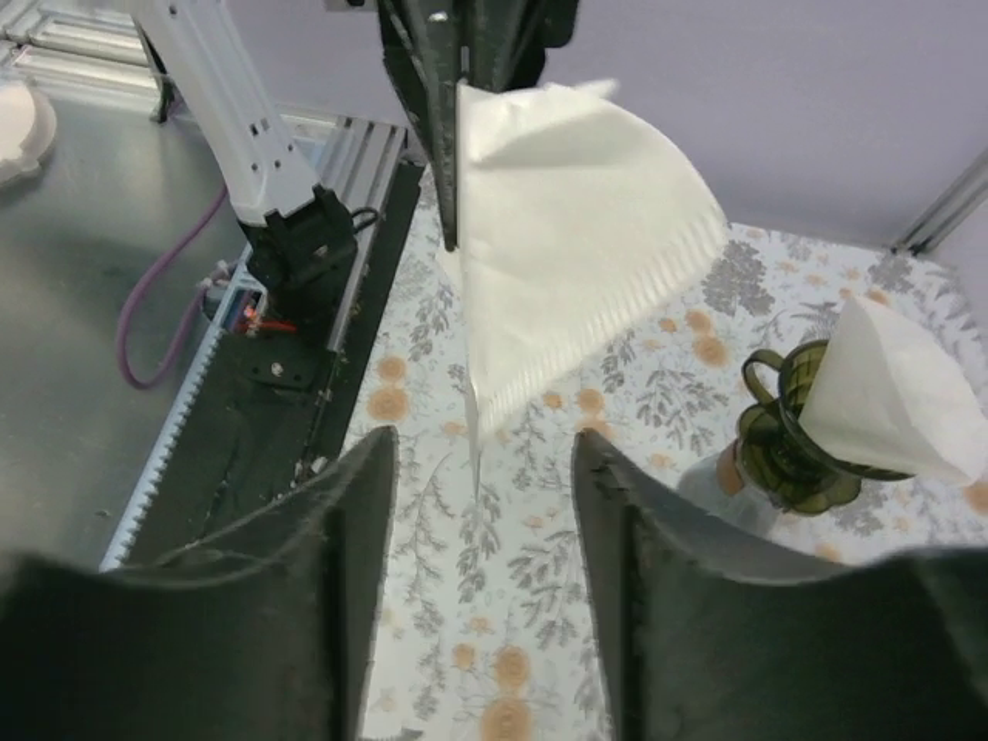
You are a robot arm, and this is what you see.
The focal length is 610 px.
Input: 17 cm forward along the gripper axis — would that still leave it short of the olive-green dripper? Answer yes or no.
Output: no
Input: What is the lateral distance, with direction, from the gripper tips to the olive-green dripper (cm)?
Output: right by 22.7 cm
